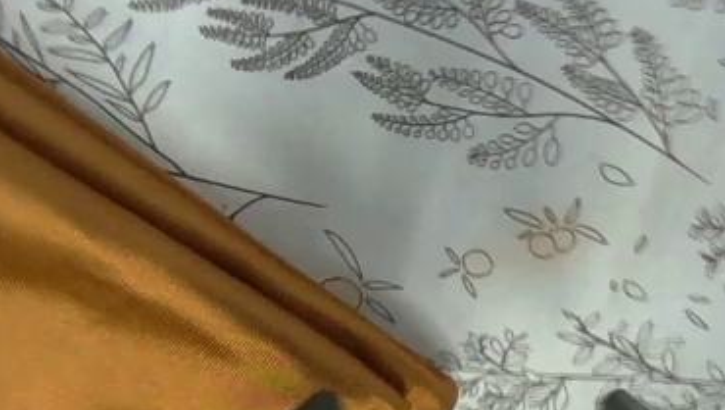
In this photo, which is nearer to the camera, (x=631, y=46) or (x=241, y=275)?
(x=631, y=46)

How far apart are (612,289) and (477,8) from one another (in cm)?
5.8

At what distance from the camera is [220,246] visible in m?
0.163

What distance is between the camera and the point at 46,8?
0.156 m

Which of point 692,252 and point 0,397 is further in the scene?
point 0,397

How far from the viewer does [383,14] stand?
0.147 metres

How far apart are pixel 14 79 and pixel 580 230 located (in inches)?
4.11

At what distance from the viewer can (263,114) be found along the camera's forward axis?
0.515ft

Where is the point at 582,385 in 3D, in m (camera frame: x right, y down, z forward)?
(0.045, 0.037, 0.167)

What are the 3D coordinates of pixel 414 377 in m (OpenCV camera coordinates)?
(0.011, 0.035, 0.168)

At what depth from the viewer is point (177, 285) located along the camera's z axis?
160 mm

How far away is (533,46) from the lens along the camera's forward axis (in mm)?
145

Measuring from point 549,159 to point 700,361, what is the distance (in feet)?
0.173

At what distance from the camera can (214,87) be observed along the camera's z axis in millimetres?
156

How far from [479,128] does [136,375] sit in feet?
0.272

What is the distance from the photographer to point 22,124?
15.9 centimetres

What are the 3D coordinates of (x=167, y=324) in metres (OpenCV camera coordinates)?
(-0.036, 0.023, 0.165)

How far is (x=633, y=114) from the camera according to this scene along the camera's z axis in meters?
0.147

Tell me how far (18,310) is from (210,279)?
3.8 centimetres

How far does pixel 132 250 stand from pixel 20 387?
1.71 inches
